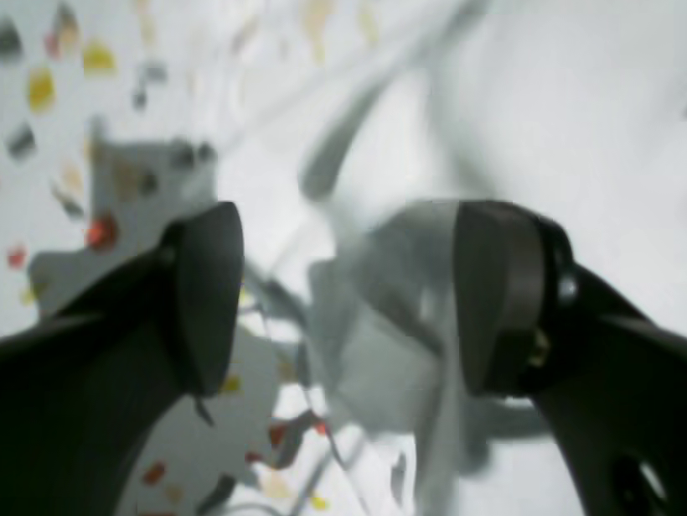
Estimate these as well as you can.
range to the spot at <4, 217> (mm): 180
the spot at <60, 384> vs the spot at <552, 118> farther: spot at <552, 118>
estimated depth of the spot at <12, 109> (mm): 181
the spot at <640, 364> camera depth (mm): 61
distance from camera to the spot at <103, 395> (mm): 68
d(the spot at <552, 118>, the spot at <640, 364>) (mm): 142
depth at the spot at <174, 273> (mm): 80
